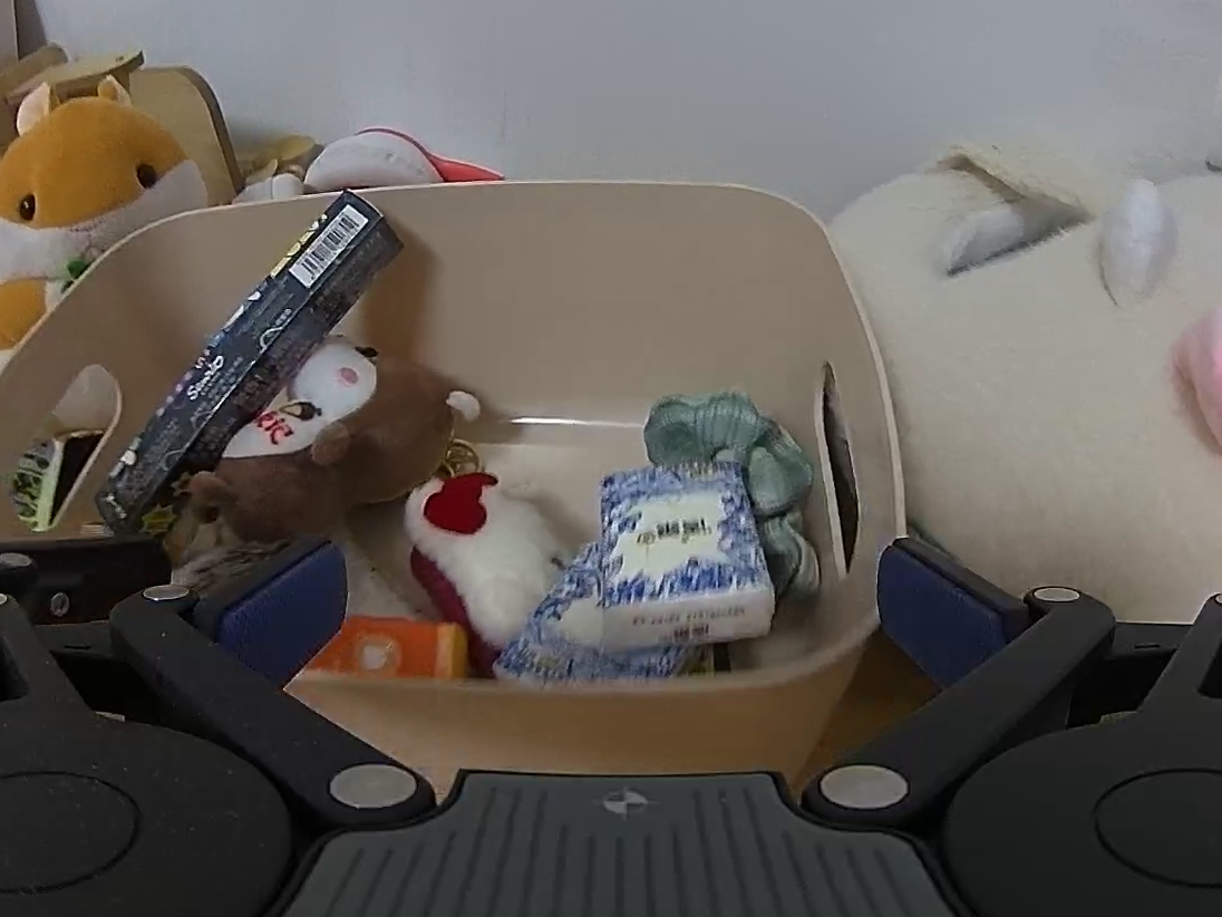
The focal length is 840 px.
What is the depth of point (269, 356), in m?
0.29
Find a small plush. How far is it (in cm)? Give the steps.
Pixel: (487, 554)
Endpoints: (429, 597), (545, 523)
Span in pixels = √((545 - 429)² + (597 - 523)²) = 138 px
True span ≈ 4.7 cm
Distance = focal length × true span / span in pixels = 840 × 4.7 / 138 = 28.6 cm
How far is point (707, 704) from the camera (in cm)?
16.0
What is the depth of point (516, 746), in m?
0.18
